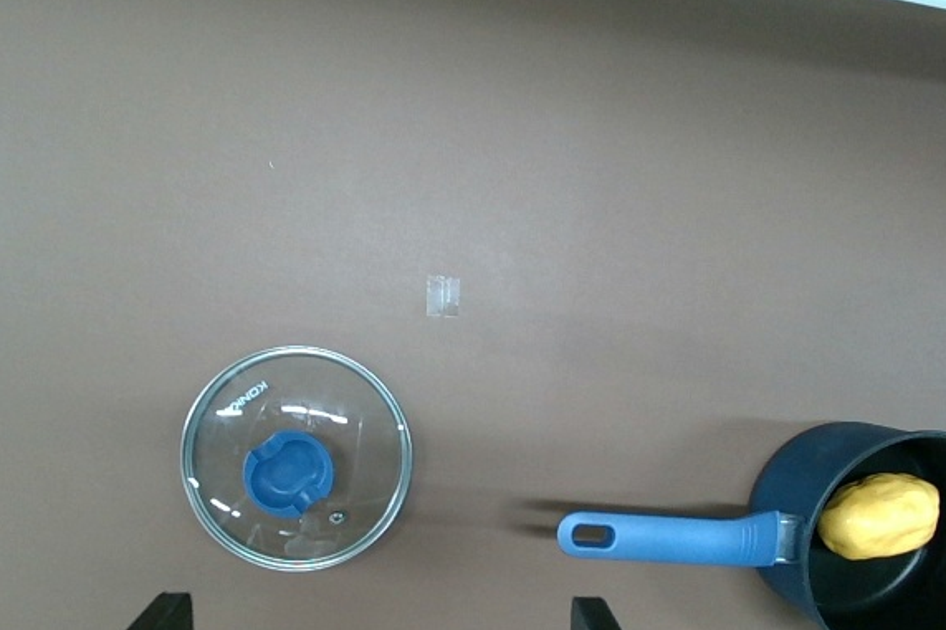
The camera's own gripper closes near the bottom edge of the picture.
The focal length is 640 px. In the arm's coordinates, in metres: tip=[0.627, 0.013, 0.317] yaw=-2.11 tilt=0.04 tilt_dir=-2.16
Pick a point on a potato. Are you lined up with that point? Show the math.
Potato: pixel (885, 515)
Going straight down, the gripper lands at: (394, 411)
Error right in the image ≈ 0.348 m
Error up in the image ≈ -0.075 m
Image right, in the arm's axes = (cos(yaw), sin(yaw)) = (cos(-2.11), sin(-2.11)) = (-0.513, -0.858)
Image up, in the arm's axes = (-sin(yaw), cos(yaw)) = (0.858, -0.513)
Move = error right × image right + error up × image up = 0.348 × (-0.513, -0.858) + (-0.075) × (0.858, -0.513) = (-0.243, -0.260) m
Target = tip + move = (0.627, 0.013) + (-0.243, -0.260) = (0.384, -0.247) m
Length of the move = √((-0.243)² + (-0.260)²) = 0.356 m
Lined up (within 0.02 m)? 0.356 ≥ 0.02, so no
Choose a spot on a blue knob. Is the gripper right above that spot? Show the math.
Blue knob: pixel (290, 473)
Going straight down, the gripper lands at: (394, 411)
Error right in the image ≈ -0.071 m
Error up in the image ≈ -0.035 m
Image right, in the arm's axes = (cos(yaw), sin(yaw)) = (cos(-2.11), sin(-2.11)) = (-0.513, -0.858)
Image up, in the arm's axes = (-sin(yaw), cos(yaw)) = (0.858, -0.513)
Move = error right × image right + error up × image up = -0.071 × (-0.513, -0.858) + (-0.035) × (0.858, -0.513) = (0.006, 0.079) m
Target = tip + move = (0.627, 0.013) + (0.006, 0.079) = (0.633, 0.092) m
Length of the move = √(0.006² + 0.079²) = 0.079 m
Lined up (within 0.02 m)? 0.079 ≥ 0.02, so no
